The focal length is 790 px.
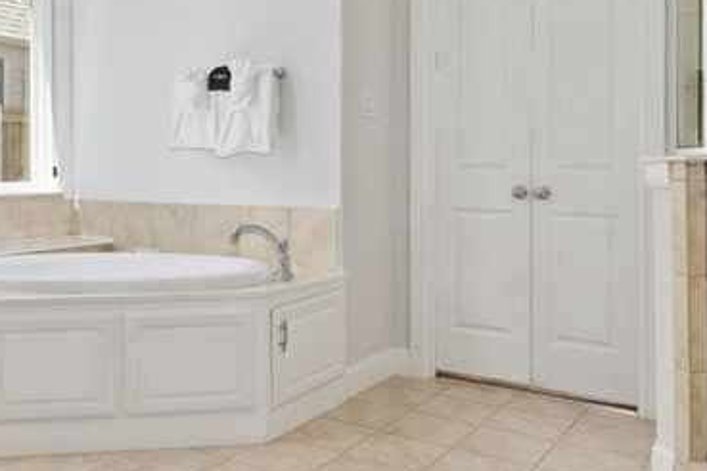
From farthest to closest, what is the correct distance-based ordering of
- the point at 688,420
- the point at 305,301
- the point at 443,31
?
1. the point at 443,31
2. the point at 305,301
3. the point at 688,420

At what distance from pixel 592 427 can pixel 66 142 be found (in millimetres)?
2901

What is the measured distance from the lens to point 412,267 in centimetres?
387

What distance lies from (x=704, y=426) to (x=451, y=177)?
5.25ft

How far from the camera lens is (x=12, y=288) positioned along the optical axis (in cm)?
278

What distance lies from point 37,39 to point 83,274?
5.53ft

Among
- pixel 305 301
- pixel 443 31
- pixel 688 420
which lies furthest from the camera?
pixel 443 31

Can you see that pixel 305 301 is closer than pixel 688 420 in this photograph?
No

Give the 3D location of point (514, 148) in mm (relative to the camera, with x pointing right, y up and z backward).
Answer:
(699, 402, -3680)

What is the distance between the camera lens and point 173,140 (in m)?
3.74

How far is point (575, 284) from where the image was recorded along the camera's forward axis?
3.61 meters

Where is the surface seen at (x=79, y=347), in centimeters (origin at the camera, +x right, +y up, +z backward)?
(-96, -39, -270)

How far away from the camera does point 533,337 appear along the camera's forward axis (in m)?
3.72

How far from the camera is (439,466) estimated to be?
9.24 ft

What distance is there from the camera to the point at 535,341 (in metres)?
3.72

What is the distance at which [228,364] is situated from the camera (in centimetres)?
288

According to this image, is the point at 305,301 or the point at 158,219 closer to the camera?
the point at 305,301

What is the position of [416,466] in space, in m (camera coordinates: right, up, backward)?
(0.19, -0.77, -2.81)

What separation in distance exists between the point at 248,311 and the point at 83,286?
605 millimetres

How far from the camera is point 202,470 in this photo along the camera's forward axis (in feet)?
8.70

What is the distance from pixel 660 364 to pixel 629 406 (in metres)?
0.93

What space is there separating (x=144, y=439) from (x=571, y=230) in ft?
6.53

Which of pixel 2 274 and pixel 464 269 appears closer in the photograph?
pixel 2 274
